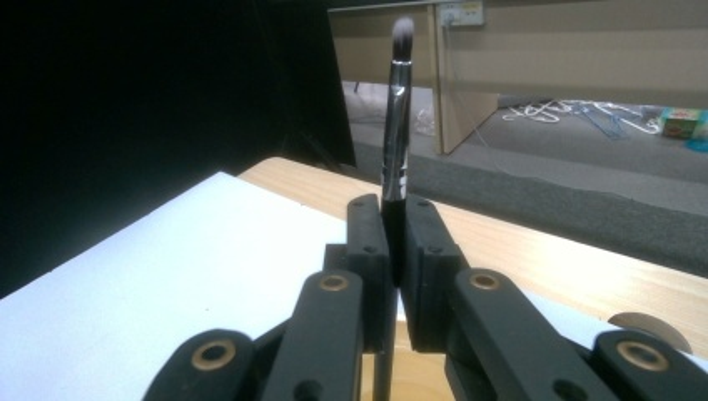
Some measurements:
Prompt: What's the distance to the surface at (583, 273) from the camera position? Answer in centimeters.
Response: 32.0 centimeters

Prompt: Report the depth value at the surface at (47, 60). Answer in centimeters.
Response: 89.2 centimeters

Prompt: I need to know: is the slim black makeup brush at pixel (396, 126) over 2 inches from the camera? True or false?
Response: true

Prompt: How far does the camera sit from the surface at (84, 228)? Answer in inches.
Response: 40.3 inches

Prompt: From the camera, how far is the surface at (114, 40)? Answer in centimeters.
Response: 98.0 centimeters

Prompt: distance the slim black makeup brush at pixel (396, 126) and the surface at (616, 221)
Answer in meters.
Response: 1.480 meters

